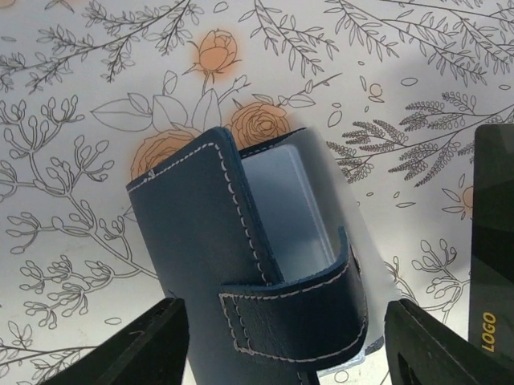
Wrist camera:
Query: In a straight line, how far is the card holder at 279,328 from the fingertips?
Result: about 0.6 inches
